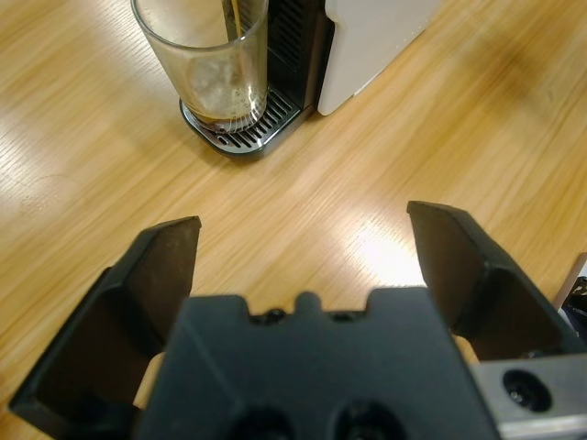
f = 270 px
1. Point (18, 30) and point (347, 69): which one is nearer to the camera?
Point (347, 69)
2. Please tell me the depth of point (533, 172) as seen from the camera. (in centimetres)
Approximately 27.0 centimetres
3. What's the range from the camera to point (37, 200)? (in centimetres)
Approximately 21.8 centimetres
